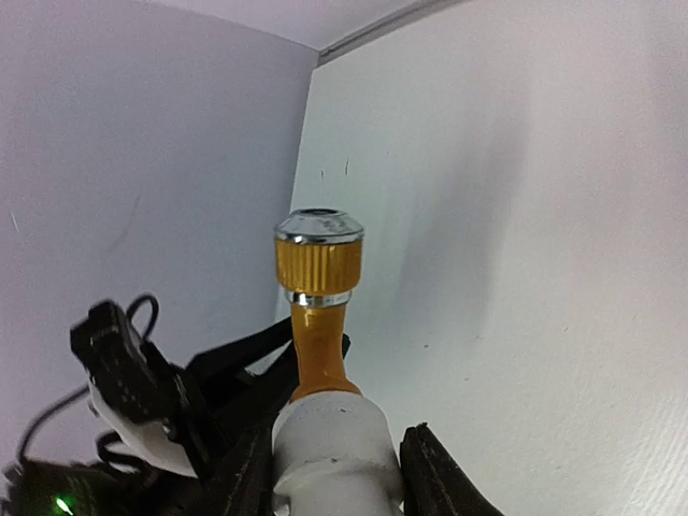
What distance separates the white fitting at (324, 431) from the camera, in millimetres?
88 millimetres
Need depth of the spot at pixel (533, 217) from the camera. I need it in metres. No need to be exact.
0.27 metres
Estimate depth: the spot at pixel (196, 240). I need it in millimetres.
566 millimetres
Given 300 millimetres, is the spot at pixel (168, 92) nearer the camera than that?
no
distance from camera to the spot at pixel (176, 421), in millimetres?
171 millimetres
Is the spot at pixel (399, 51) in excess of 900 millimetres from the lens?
no
